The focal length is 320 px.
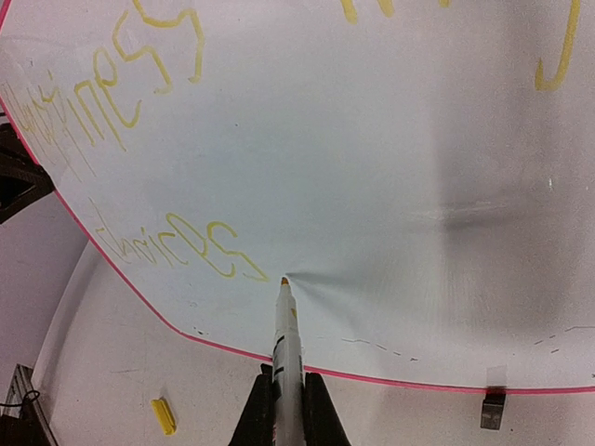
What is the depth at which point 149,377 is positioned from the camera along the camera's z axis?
314 millimetres

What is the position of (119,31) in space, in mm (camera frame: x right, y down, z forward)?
(-62, -70, 90)

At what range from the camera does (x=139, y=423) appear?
0.285 metres

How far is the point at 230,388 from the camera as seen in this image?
259mm

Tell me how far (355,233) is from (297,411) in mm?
64

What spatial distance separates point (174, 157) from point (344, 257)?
80 mm

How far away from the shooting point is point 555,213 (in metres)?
0.073

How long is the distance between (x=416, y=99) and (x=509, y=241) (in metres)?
0.055

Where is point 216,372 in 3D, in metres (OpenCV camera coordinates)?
(-0.071, 0.141, 0.276)

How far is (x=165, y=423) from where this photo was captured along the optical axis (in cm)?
26.3

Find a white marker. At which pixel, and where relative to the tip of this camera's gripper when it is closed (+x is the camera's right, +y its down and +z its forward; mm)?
[287,329], offset (-3, -13, 18)

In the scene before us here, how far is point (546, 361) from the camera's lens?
11.1 centimetres

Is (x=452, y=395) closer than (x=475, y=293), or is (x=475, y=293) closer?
(x=475, y=293)

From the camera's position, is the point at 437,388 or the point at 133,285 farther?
the point at 133,285

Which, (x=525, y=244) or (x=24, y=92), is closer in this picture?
(x=525, y=244)

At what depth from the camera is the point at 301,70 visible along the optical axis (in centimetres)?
8.1

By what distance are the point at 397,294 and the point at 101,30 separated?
0.159 metres

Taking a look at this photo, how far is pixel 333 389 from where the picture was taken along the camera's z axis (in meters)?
0.217
